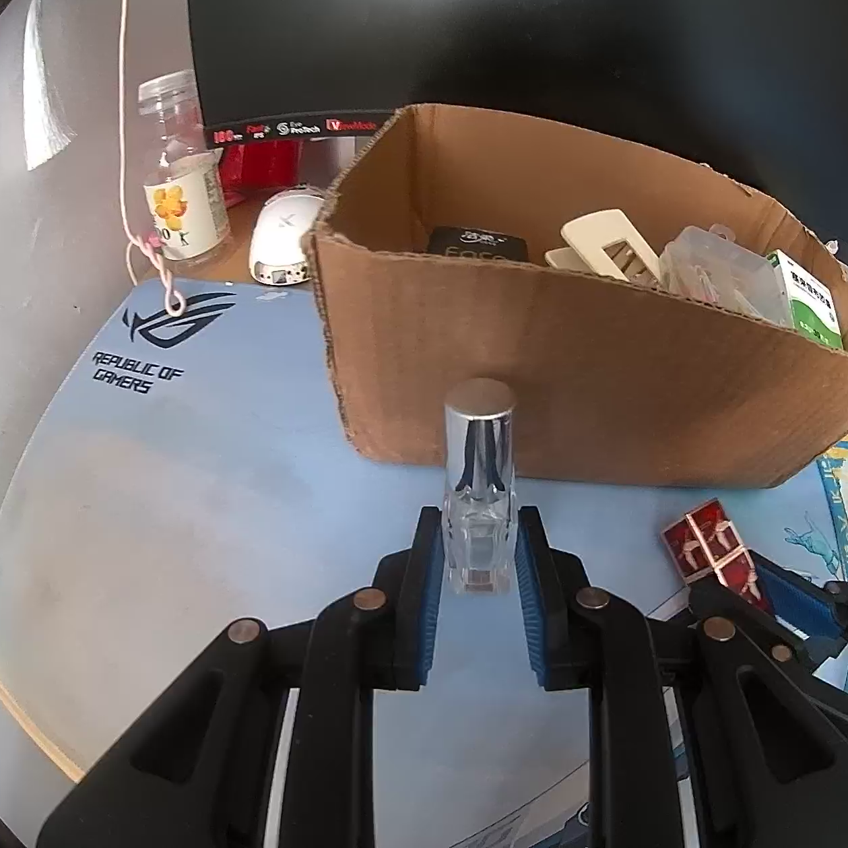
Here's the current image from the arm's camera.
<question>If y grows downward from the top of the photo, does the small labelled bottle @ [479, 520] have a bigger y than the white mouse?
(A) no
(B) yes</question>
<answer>(B) yes</answer>
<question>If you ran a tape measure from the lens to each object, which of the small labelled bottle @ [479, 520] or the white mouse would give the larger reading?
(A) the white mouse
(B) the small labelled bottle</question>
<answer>(A) the white mouse</answer>
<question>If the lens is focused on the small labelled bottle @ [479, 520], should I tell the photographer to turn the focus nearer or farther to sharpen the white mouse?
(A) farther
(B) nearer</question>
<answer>(A) farther</answer>
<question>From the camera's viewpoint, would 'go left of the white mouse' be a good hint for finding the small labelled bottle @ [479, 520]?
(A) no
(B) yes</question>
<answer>(A) no</answer>
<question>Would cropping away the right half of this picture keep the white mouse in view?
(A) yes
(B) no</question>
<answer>(A) yes</answer>
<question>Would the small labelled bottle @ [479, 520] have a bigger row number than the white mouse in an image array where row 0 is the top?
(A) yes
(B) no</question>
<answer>(A) yes</answer>
